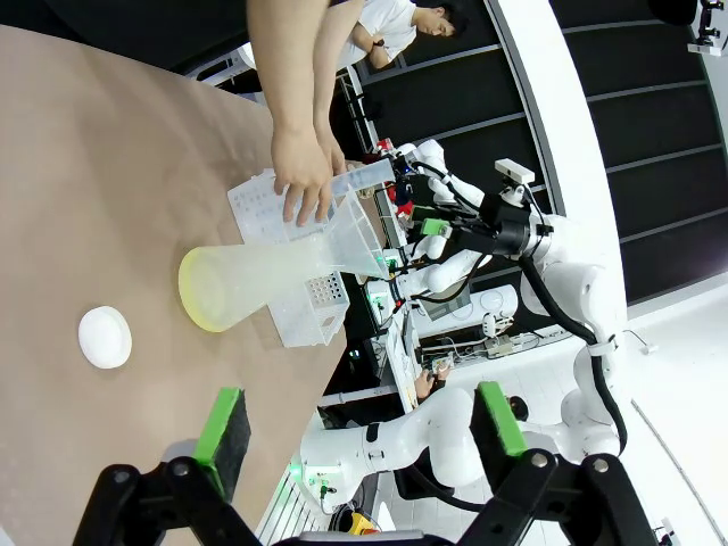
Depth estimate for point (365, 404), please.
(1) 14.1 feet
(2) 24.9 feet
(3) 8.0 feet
3
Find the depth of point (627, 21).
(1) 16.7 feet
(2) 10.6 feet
2
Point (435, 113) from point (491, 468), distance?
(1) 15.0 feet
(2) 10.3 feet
1
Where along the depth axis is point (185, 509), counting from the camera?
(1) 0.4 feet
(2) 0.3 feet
2
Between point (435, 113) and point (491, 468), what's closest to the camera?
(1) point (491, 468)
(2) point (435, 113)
1
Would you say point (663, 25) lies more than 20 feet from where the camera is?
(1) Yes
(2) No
2
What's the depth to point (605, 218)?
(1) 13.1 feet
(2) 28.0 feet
1
